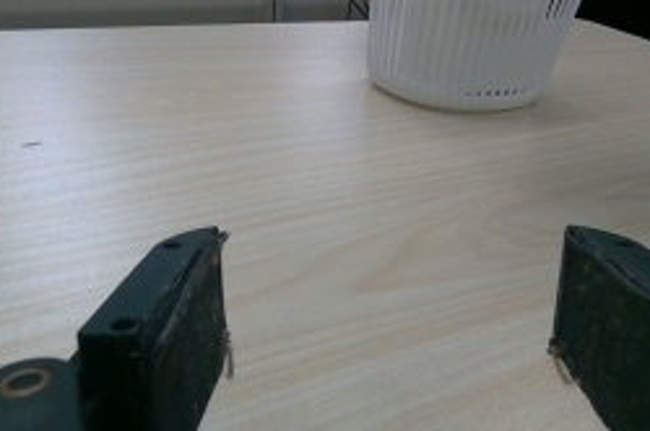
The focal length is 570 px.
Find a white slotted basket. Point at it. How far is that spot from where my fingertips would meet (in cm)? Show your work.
Where the fingertips would meet: at (394, 260), depth ≈ 11.4 cm
White slotted basket: at (477, 22), depth ≈ 32.6 cm
Forward = object depth - fingertip depth = 32.6 - 11.4 = 21.2 cm
Right of the fingertips ≈ 6.6 cm
Down from the fingertips ≈ -12.4 cm
Straight-line distance = √(forward² + right² + down²) = √(21.2² + 6.6² + (-12.4)²) = 25.4 cm
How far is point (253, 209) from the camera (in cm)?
24.0
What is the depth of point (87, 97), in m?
0.320
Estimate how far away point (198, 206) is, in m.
0.237
